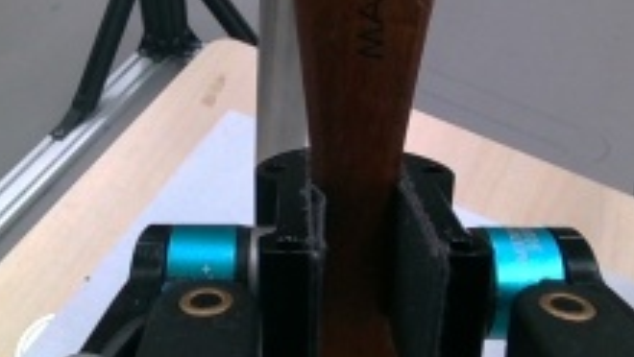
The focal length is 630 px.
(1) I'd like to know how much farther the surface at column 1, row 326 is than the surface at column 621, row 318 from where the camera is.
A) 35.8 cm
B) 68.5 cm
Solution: A
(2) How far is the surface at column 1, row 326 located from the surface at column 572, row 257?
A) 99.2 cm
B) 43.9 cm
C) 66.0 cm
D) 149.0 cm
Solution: B
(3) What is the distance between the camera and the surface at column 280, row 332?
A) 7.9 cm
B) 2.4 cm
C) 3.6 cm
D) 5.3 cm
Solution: A
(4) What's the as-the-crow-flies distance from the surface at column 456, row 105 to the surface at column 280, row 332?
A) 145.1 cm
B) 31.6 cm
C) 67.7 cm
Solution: A
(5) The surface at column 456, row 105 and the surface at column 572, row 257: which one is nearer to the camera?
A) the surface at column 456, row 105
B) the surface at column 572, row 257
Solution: B
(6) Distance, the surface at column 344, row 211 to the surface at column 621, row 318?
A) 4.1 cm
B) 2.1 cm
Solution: A
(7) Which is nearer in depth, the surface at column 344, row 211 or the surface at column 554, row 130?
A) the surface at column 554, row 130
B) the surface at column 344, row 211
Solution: B
